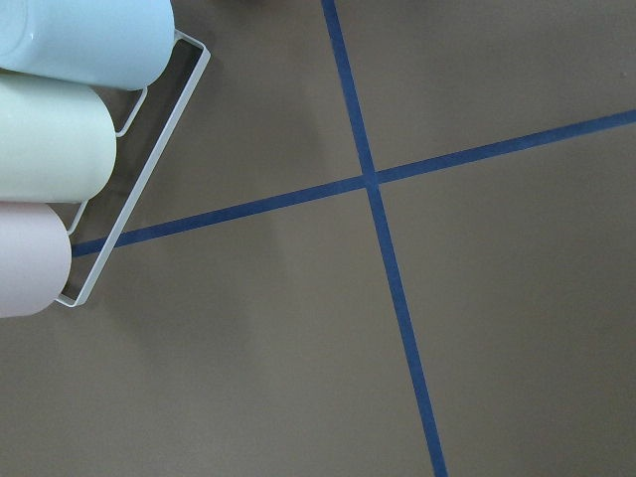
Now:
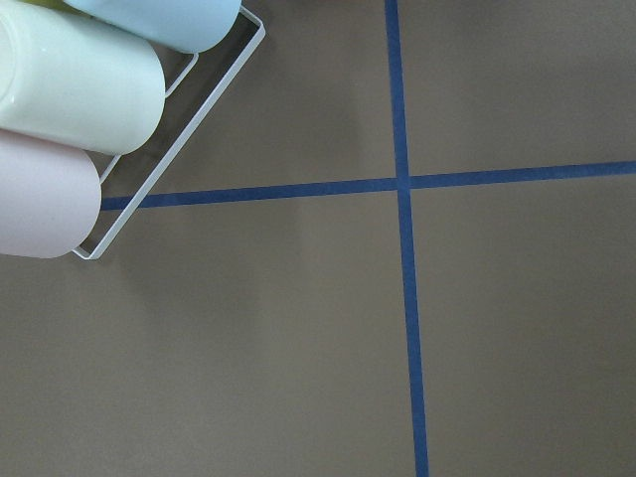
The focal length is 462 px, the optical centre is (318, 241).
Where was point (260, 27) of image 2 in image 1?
[204, 49]
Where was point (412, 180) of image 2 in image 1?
[379, 175]
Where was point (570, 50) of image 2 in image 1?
[513, 20]
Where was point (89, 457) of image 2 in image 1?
out of view
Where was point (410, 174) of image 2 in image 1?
[376, 169]
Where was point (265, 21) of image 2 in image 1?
[208, 43]
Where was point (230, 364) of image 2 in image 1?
[231, 385]
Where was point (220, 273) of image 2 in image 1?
[206, 298]
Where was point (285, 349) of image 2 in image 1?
[283, 362]
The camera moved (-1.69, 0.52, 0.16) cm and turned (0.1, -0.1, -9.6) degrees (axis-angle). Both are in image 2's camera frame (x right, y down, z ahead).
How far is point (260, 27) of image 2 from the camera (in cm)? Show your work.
Same point in image 1: (204, 49)
Lens distortion: small
Without the rotation = (204, 49) rotated by (-0.1, 0.1, 9.6) degrees = (238, 34)
Shift in x = 238 − 260 = -22 px
Pixels from centre = 238 − 318 = -80 px
Depth = (focal length × move right − pixels from centre × move ahead) ÷ shift = (462 × (-1.69) − (-80) × 0.16) ÷ (-22) = (-780.78 − (-12.8)) ÷ (-22) = -767.98 ÷ (-22) = 34.9 cm
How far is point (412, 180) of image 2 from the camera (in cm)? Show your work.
Same point in image 1: (379, 175)
Lens distortion: small
Without the rotation = (379, 175) rotated by (-0.1, 0.1, 9.6) degrees = (390, 187)
Shift in x = 390 − 412 = -22 px
Pixels from centre = 390 − 318 = 72 px
Depth = (focal length × move right − pixels from centre × move ahead) ÷ shift = (462 × (-1.69) − 72 × 0.16) ÷ (-22) = (-780.78 − 11.52) ÷ (-22) = -792.3 ÷ (-22) = 36.0 cm
